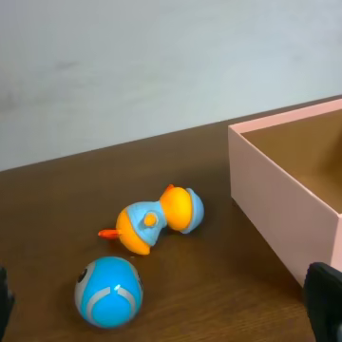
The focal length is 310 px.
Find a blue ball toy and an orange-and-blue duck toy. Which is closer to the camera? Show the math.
Blue ball toy: pixel (108, 291), depth: about 24.8 cm
Orange-and-blue duck toy: pixel (160, 218), depth: about 33.8 cm
Compare the depths: 24.8 < 33.8
Answer: blue ball toy
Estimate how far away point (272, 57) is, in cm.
60.7
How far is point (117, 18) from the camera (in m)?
0.525
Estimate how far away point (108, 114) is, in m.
0.599
